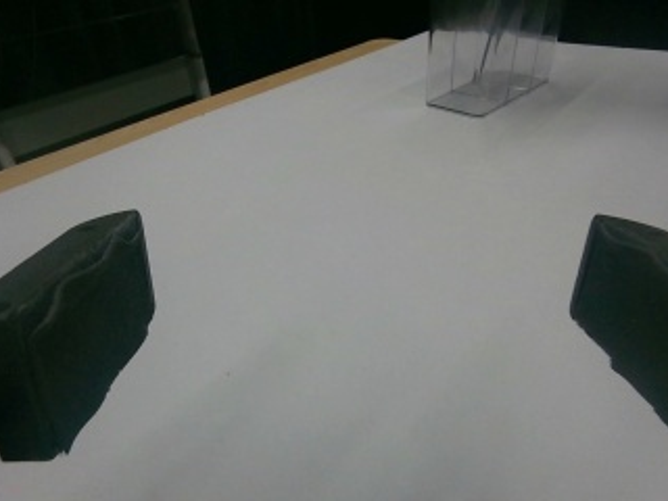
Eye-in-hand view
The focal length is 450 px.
Of the spot at (216, 435) and the organizer near (491, 57), which has the smaller depth? Reply in plain English.
The spot at (216, 435), I think.

Work out how far the organizer near (491, 57) is from the spot at (568, 247). Use cm. Reply in plain English.
I get 19.7 cm.

Hey, which is nearer the camera, the spot at (282, 458) or the spot at (209, 63)? Reply in plain English.
The spot at (282, 458) is closer to the camera.

What's the camera's distance to the spot at (412, 418) in cm? Reply in plain English.
16.7 cm or so.

Could you estimate how far the spot at (662, 46) is from the camera in cm? Reply in plain English.
55.8 cm from the camera.

